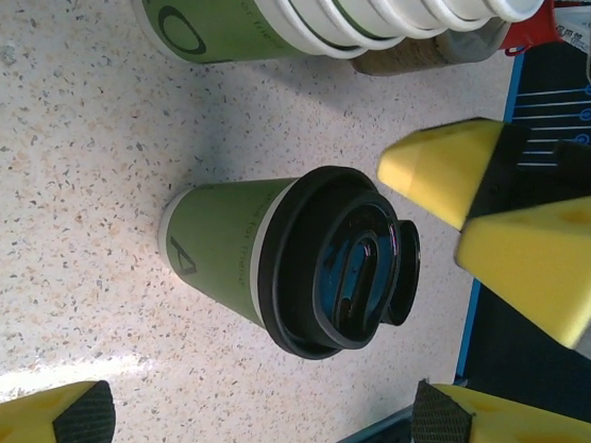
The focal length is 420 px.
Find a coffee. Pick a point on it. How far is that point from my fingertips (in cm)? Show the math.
Where the fingertips would meet: pixel (262, 403), depth ≈ 9.3 cm
Coffee: pixel (279, 262), depth ≈ 15.9 cm
Forward = object depth - fingertip depth = 15.9 - 9.3 = 6.6 cm
Right of the fingertips ≈ 0.7 cm
Down from the fingertips ≈ -3.0 cm
Straight-line distance = sqrt(forward^2 + right^2 + down^2) = sqrt(6.6^2 + 0.7^2 + (-3.0)^2) = 7.3 cm
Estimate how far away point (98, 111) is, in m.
0.212
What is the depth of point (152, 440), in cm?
27.0
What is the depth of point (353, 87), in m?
0.355
